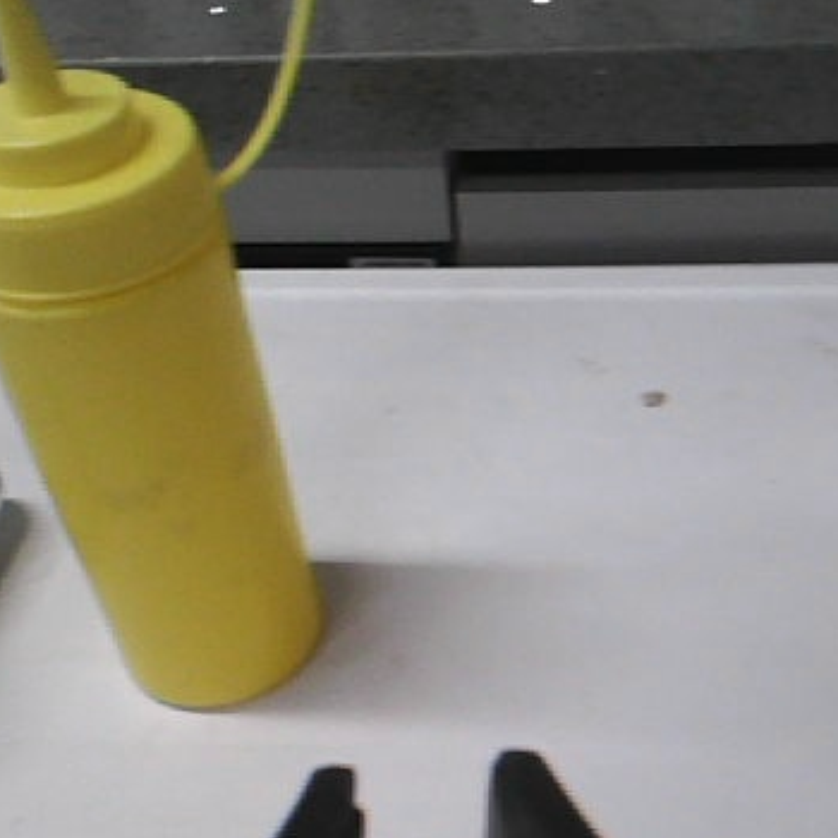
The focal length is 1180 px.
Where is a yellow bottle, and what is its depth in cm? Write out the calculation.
Location: (73, 192)
Edge pixels: (5, 382), (237, 291)
Apparent span = sqrt((237 - 5)**2 + (382 - 291)**2) = 249 px
Actual span ~ 5.7 cm
Distance = focal length * actual span / apparent span = 1180 * 5.7 / 249 = 27.0 cm
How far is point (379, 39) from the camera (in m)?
0.465
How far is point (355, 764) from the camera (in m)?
0.339
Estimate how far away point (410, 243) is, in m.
0.527
